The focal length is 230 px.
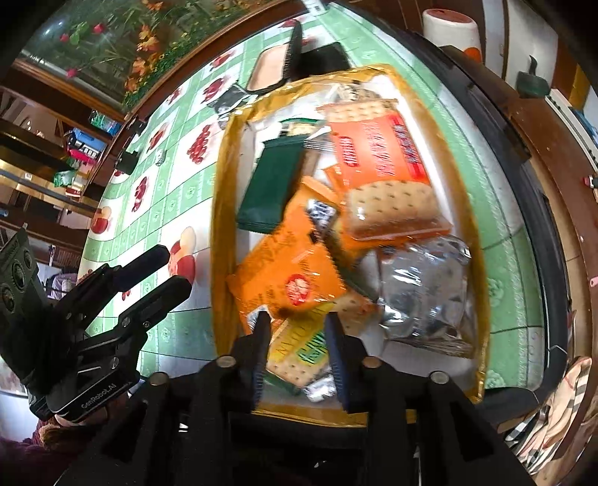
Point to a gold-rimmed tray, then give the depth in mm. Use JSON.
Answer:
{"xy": [221, 224], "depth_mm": 194}

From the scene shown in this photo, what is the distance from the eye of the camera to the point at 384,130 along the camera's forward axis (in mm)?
129

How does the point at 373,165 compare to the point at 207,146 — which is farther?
the point at 207,146

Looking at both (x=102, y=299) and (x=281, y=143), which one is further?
(x=281, y=143)

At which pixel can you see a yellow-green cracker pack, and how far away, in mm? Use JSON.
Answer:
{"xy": [303, 351], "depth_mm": 148}

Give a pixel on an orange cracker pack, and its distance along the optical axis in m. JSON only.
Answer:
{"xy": [378, 168], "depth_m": 0.124}

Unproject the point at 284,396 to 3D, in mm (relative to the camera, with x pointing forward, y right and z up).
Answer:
(166, -9, -115)

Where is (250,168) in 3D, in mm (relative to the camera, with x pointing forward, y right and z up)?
(240, -50, 100)

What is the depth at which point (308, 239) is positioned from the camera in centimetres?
13.8

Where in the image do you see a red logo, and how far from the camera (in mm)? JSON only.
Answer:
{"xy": [298, 291], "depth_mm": 133}

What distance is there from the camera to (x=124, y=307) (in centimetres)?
34.3

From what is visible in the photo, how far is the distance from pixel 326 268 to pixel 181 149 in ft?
1.270

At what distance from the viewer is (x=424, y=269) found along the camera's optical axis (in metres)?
0.126

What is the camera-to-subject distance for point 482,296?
0.103 m

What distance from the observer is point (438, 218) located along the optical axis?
0.112 m

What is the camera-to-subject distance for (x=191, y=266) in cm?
26.1

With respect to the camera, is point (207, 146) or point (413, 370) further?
point (207, 146)

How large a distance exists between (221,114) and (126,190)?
39.1 centimetres

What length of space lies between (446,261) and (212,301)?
0.562ft

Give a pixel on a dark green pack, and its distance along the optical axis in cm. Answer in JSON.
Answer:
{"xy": [273, 187], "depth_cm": 18.3}

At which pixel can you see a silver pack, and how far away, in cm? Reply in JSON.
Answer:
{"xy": [426, 292], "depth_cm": 12.2}

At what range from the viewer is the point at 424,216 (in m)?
0.113

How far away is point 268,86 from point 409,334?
342mm
